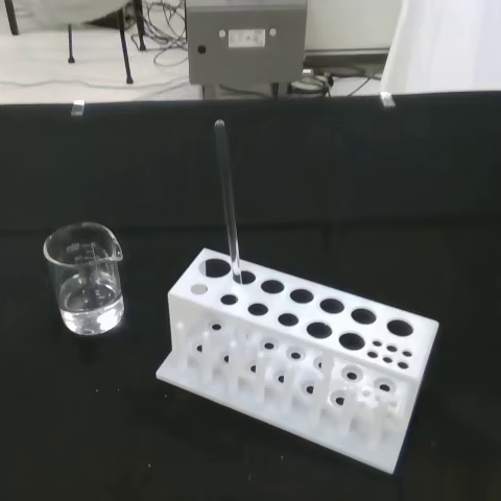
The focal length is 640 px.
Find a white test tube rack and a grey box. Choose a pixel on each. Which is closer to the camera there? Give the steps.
White test tube rack: at (299, 352), depth ≈ 54.7 cm
Grey box: at (245, 39), depth ≈ 238.2 cm
Depths: 54.7 < 238.2
Closer: white test tube rack
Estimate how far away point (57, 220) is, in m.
0.800
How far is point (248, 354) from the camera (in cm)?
57.3
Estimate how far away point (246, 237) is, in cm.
77.4
